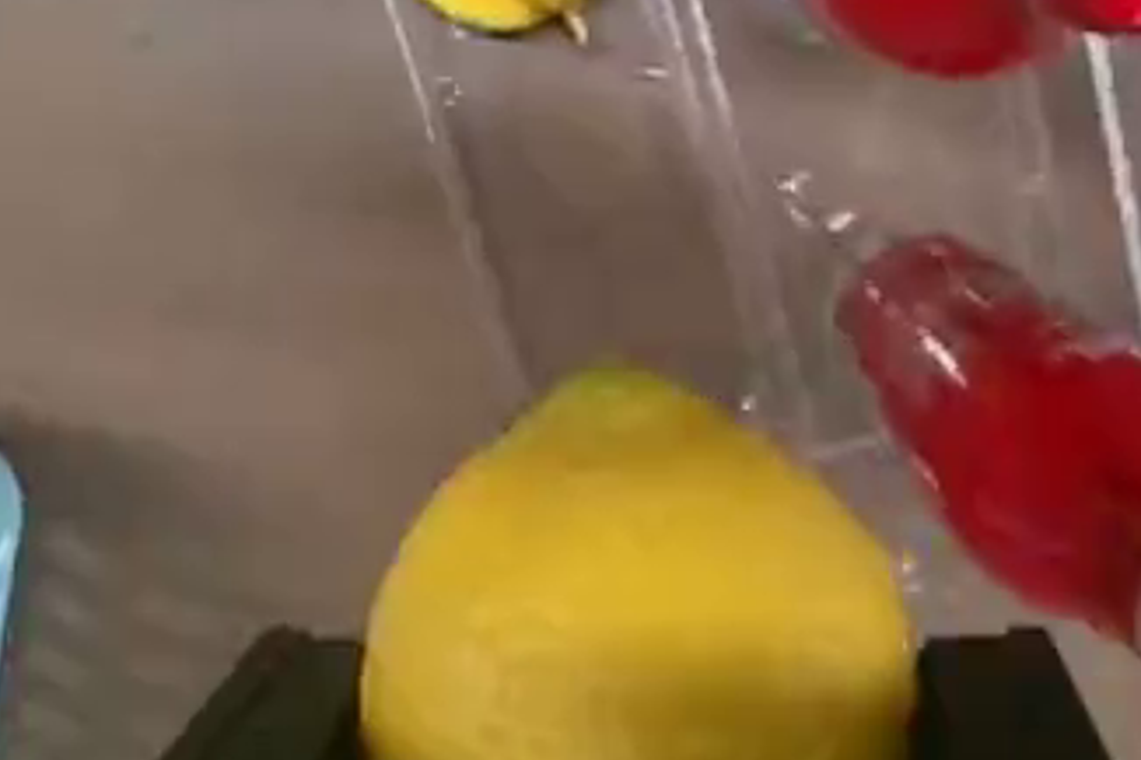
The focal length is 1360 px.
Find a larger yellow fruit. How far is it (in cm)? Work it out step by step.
Position in the image: (638, 674)
Opposite edges: (368, 741), (906, 707)
Span in the image = √((906 - 368)² + (741 - 707)²) = 539 px
True span ≈ 5.0 cm
Distance from the camera = focal length · true span / span in the image = 1360 · 5.0 / 539 = 12.6 cm
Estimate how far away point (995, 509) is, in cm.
24.4
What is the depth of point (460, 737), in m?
0.119
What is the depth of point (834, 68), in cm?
41.7
